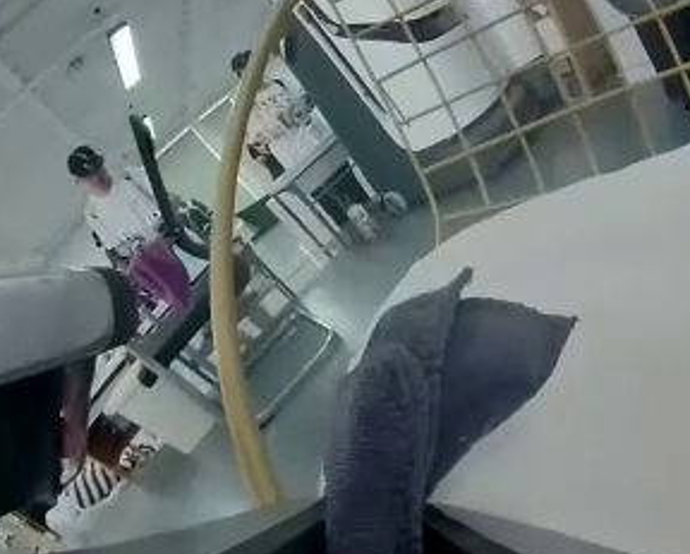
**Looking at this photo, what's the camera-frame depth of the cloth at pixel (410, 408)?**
The camera sees the cloth at pixel (410, 408) at a depth of 81 millimetres.

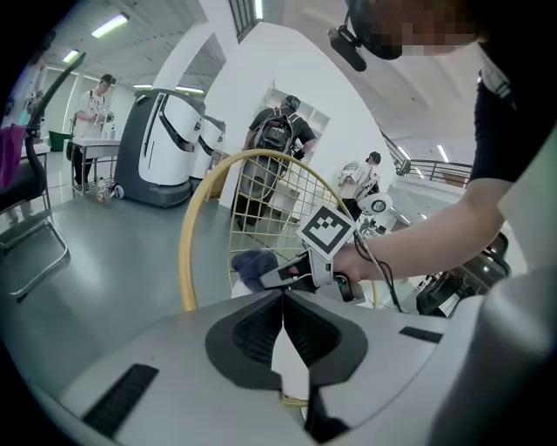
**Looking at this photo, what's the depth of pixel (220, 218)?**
The camera sees pixel (220, 218) at a depth of 1429 millimetres.

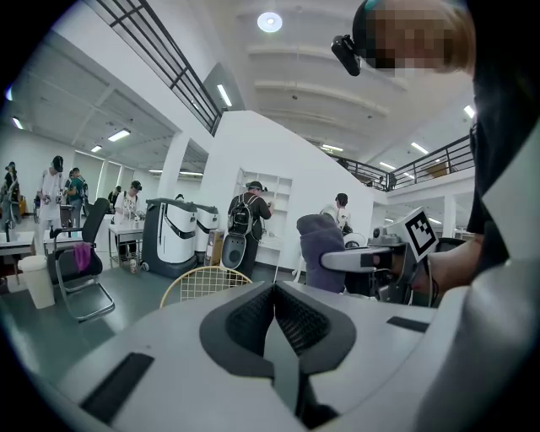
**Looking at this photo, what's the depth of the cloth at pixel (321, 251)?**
The camera sees the cloth at pixel (321, 251) at a depth of 191 millimetres.

